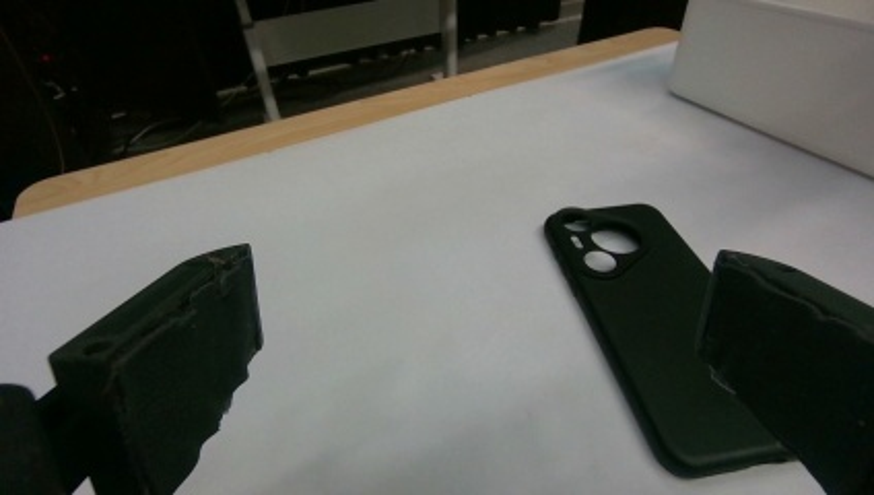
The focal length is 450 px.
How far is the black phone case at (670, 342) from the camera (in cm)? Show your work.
Actual size ≈ 15.4 cm
Opposite edges: (604, 209), (734, 469)
Size in the image = √((734 − 604)² + (469 − 209)²) = 291 px
Depth = focal length × actual size / size in the image = 450 × 15.4 / 291 = 23.8 cm
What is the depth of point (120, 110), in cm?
169.5
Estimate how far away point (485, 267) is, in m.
0.265
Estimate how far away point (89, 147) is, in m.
1.353
